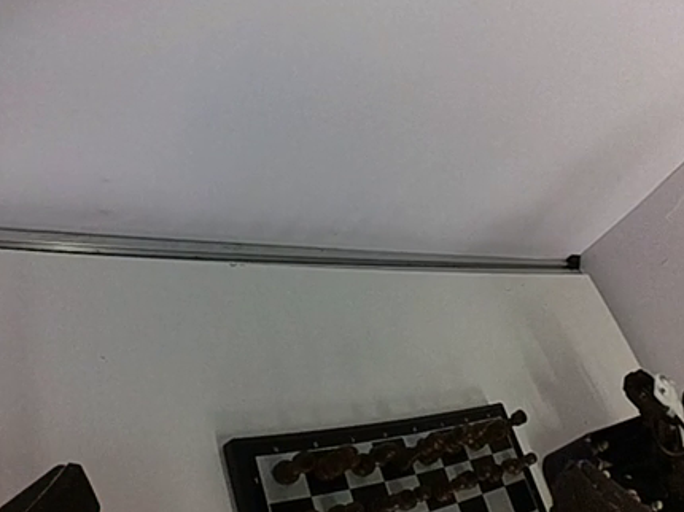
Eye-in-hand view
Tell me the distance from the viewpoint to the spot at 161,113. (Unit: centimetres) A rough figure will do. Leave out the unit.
34

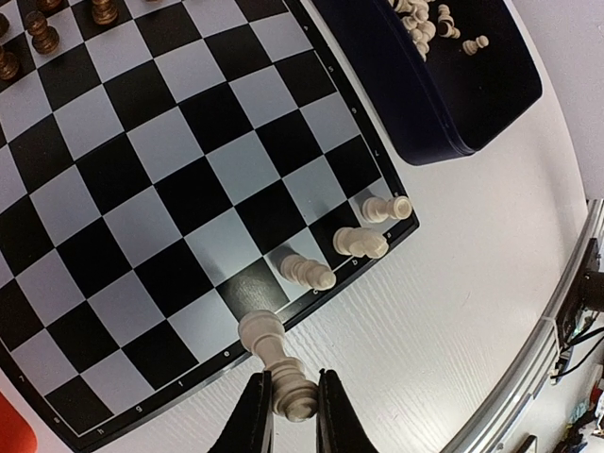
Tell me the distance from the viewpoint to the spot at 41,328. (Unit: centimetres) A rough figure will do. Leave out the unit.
13

